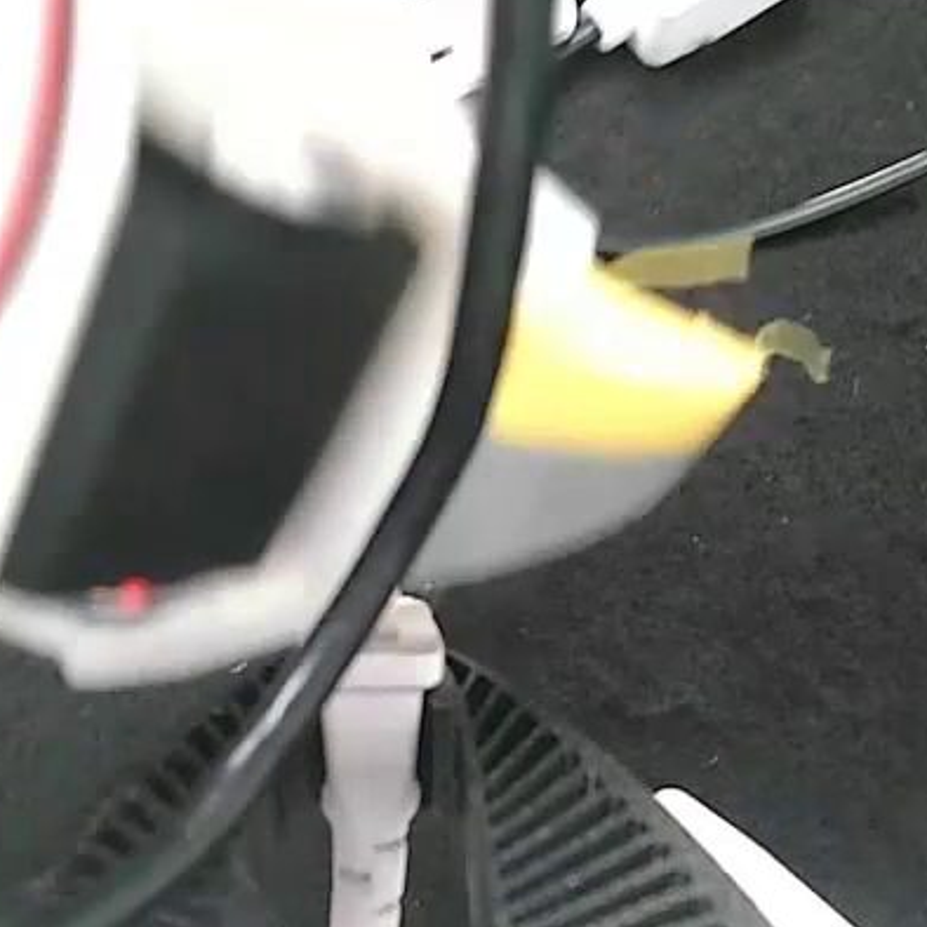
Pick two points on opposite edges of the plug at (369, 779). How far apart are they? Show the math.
Actual size: about 1.1 cm
Edges: (325, 772), (420, 789)
Size in the image = sqrt((420 - 325)^2 + (789 - 772)^2) = 97 px
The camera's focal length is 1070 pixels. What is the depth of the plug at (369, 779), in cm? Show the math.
Depth = focal length * actual size / size in the image = 1070 * 1.1 / 97 = 12.1 cm
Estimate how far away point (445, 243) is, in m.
0.072
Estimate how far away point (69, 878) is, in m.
0.090
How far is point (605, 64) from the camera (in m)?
0.240
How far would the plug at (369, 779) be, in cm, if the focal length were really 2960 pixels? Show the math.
Depth = focal length * actual size / size in the image = 2960 * 1.1 / 97 = 33.6 cm
